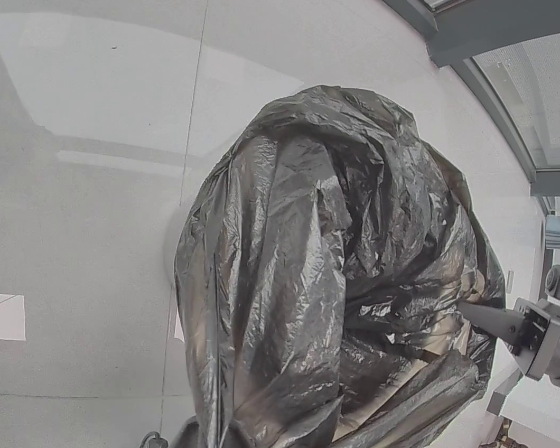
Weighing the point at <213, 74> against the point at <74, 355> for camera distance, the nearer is the point at <74, 355>.
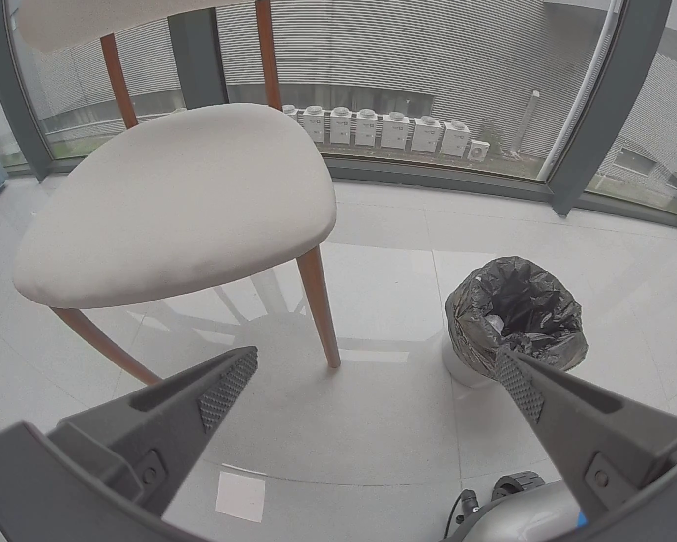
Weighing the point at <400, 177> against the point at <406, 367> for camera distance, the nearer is the point at <406, 367>.
